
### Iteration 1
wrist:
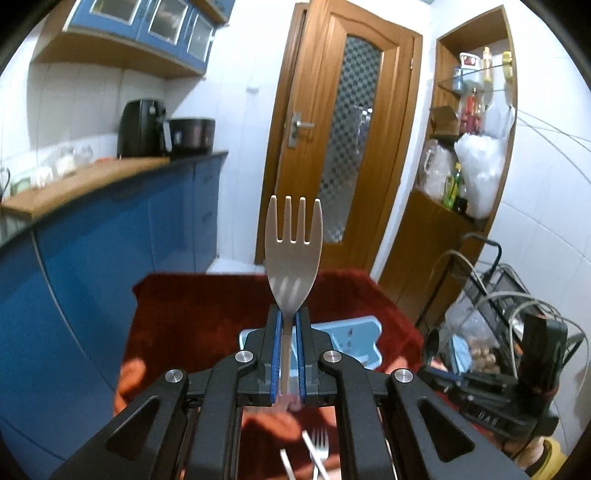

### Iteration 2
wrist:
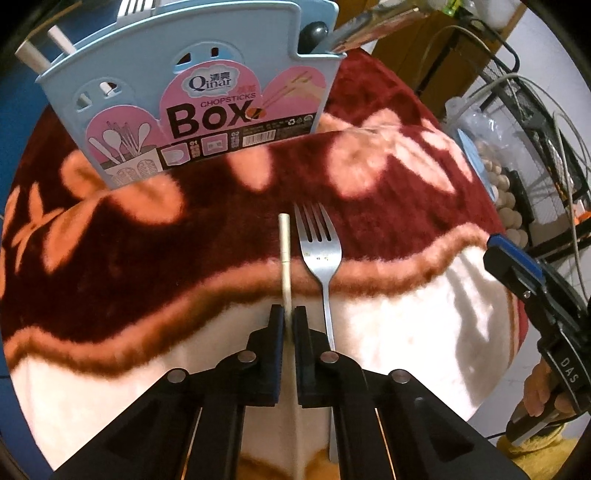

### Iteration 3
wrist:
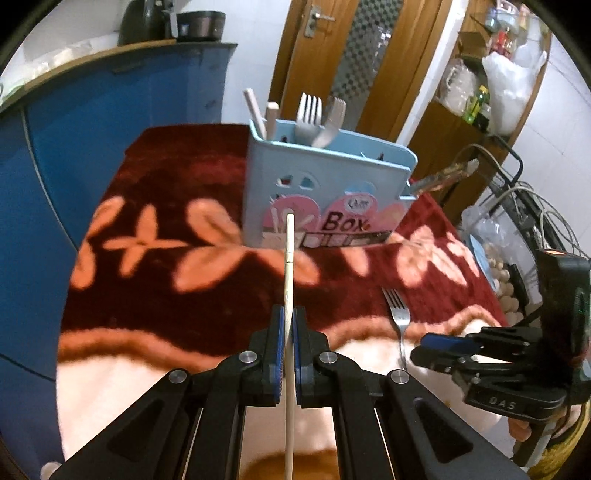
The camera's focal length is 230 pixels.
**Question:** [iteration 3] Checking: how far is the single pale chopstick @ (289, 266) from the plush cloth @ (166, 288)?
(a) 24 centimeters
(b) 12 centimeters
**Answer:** (b) 12 centimeters

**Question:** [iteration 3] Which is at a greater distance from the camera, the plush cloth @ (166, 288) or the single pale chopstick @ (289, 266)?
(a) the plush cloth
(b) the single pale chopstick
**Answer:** (a) the plush cloth

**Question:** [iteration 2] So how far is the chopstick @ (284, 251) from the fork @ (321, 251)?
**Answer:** 2 centimeters

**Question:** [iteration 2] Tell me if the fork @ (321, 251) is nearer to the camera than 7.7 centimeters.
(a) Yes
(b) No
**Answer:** (b) No

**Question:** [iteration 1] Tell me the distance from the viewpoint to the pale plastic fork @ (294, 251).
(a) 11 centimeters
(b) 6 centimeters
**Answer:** (a) 11 centimeters

